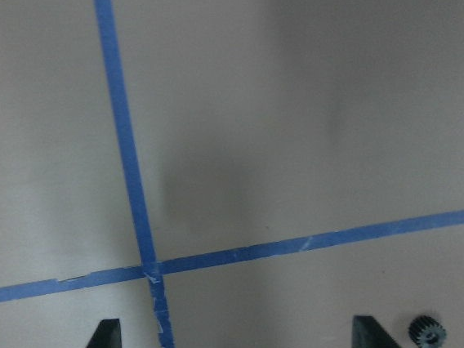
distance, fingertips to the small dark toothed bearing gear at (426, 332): 7.1 inches
